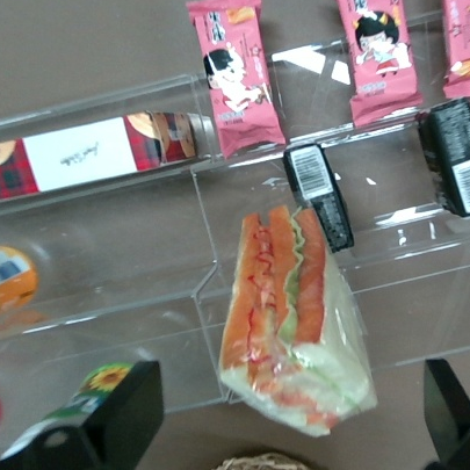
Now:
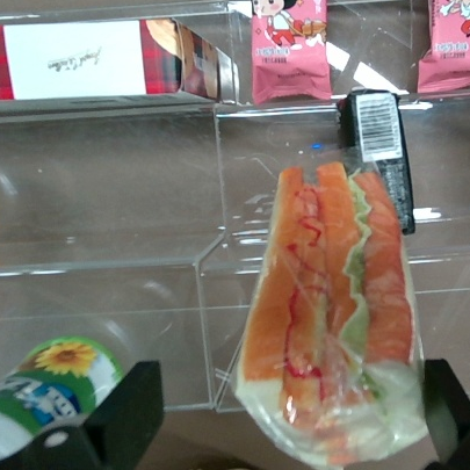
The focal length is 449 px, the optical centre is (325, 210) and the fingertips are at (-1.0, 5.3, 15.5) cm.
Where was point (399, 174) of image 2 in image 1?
[333, 204]
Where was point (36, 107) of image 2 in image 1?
[56, 191]
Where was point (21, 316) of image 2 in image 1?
[72, 354]
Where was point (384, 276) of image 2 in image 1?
[309, 289]
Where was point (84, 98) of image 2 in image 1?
[91, 181]
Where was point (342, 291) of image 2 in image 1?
[282, 304]
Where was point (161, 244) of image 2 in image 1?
[169, 281]
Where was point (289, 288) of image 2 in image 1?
[248, 307]
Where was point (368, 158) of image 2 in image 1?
[308, 196]
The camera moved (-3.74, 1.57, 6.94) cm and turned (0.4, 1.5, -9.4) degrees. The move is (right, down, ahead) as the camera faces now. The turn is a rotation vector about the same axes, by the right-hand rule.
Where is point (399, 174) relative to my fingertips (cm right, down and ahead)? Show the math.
Same point in image 1: (333, 204)
Lens distortion: small
Without the rotation = (333, 204) rotated by (-0.4, -1.5, 9.4) degrees = (322, 208)
Parallax in x = 322 − 399 = -77 px
Pixels from centre = 322 − 325 = -3 px
Depth = (focal length × move right − pixels from centre × move ahead) ÷ parallax = (449 × (-3.74) − (-3) × 6.94) ÷ (-77) = (-1679.26 − (-20.82)) ÷ (-77) = -1658.44 ÷ (-77) = 21.5 cm
Right of the camera = (x − centre x) × depth ÷ focal length = (399 − 325) × 21.5 ÷ 449 = 3.5 cm
Down from the camera = (y − centre y) × depth ÷ focal length = (174 − 210) × 21.5 ÷ 449 = -1.7 cm
From the fingertips = (right, down, depth) − fingertips = (3.5, -1.7, 21.5) − (-1.0, 5.3, 15.5) = (4.5, -7.0, 6.0) cm
Would closing now pinch that exact spot? no
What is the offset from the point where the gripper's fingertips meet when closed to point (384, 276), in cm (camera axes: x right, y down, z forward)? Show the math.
Same point in image 1: (309, 289)
Lens distortion: small
Without the rotation = (309, 289) rotated by (-0.4, -1.5, 9.4) degrees = (284, 288)
Parallax in x = 284 − 384 = -100 px
Pixels from centre = 284 − 325 = -41 px
Depth = (focal length × move right − pixels from centre × move ahead) ÷ parallax = (449 × (-3.74) − (-41) × 6.94) ÷ (-100) = (-1679.26 − (-284.54)) ÷ (-100) = -1394.72 ÷ (-100) = 13.9 cm
Right of the camera = (x − centre x) × depth ÷ focal length = (384 − 325) × 13.9 ÷ 449 = 1.8 cm
Down from the camera = (y − centre y) × depth ÷ focal length = (276 − 210) × 13.9 ÷ 449 = 2.0 cm
From the fingertips = (right, down, depth) − fingertips = (1.8, 2.0, 13.9) − (-1.0, 5.3, 15.5) = (2.8, -3.3, -1.6) cm
Would closing now pinch that exact spot? no
